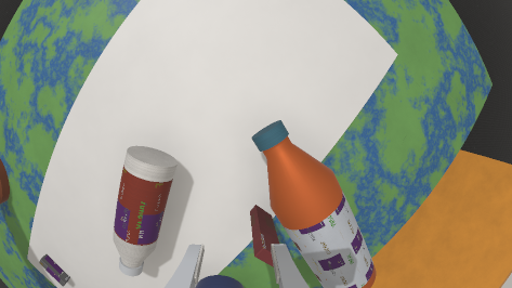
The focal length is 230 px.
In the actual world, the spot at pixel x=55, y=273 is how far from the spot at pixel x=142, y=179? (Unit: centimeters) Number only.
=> 28.9
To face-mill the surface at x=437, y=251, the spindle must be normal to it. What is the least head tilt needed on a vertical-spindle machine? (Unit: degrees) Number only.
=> 90
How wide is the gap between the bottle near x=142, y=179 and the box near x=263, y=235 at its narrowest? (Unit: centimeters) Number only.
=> 8.6
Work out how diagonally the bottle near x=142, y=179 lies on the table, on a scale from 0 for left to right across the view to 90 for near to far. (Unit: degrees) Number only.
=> 70
